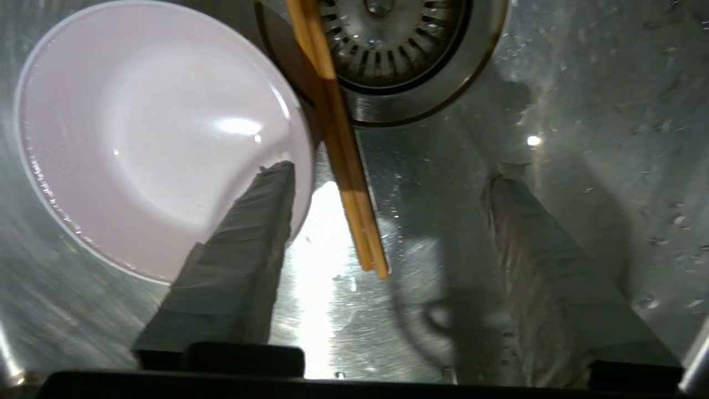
the strainer @ [399, 50] distance to camera (meters): 0.180
the spot at [294, 336] vs the chopsticks @ [338, 149] nearer camera: chopsticks @ [338, 149]
the spot at [663, 210] distance to camera (meters): 0.205
